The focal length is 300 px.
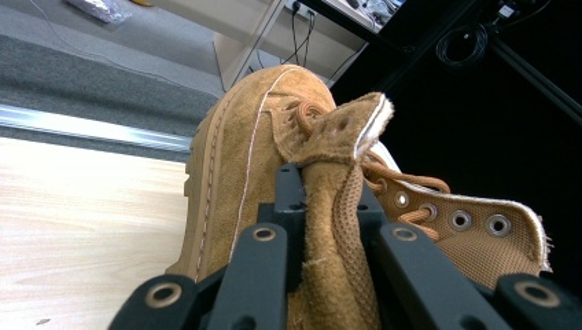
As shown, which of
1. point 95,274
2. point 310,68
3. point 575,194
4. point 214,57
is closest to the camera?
point 95,274

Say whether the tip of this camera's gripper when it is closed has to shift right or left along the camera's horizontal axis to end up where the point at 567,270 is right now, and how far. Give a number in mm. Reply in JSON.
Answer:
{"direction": "right", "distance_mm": 812}

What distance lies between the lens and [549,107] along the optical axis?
36.24 inches

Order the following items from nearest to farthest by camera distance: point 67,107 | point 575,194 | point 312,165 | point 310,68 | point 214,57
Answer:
1. point 312,165
2. point 575,194
3. point 67,107
4. point 310,68
5. point 214,57

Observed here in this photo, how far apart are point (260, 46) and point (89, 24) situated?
86.9cm

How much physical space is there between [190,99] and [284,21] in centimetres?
63.1

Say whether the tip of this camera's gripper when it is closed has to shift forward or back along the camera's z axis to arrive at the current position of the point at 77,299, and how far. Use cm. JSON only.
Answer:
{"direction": "forward", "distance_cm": 17.4}

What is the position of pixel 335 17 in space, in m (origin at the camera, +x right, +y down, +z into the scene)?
(0.152, -0.505, 1.014)

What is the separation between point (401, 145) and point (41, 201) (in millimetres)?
1247

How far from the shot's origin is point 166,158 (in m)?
1.25

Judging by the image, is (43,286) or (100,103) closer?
(43,286)

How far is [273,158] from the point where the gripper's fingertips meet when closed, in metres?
0.04

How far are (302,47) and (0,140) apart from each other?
145.8cm

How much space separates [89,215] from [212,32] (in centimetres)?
210.3

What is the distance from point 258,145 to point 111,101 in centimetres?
137.7

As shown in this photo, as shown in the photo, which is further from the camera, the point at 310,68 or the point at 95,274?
the point at 310,68

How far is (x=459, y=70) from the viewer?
109.1 cm

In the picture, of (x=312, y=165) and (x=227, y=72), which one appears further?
(x=227, y=72)

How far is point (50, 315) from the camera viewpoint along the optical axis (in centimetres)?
27.0

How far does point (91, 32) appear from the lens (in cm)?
147.2

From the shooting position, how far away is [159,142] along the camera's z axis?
50.41 inches

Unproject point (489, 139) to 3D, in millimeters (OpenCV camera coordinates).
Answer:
(706, -91, 1052)

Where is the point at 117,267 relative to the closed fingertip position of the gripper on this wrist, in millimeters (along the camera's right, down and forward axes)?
(-200, 104, 210)

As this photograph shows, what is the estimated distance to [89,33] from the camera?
146.4 cm

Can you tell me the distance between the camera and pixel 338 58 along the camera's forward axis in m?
1.75

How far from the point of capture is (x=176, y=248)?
0.37 meters

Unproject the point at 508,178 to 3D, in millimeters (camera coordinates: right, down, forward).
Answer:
(740, 43, 1005)
